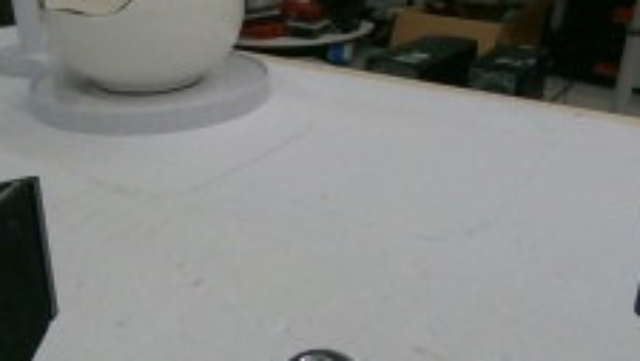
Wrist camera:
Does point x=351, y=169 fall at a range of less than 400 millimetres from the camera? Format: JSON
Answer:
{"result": true}
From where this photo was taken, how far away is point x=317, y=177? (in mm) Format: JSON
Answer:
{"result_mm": 315}
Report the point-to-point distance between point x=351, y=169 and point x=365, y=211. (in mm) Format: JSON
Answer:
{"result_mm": 46}
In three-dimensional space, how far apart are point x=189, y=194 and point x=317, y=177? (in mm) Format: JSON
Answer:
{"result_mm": 65}
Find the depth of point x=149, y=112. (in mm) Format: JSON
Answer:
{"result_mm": 365}
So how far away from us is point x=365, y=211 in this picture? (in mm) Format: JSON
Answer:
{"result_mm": 284}
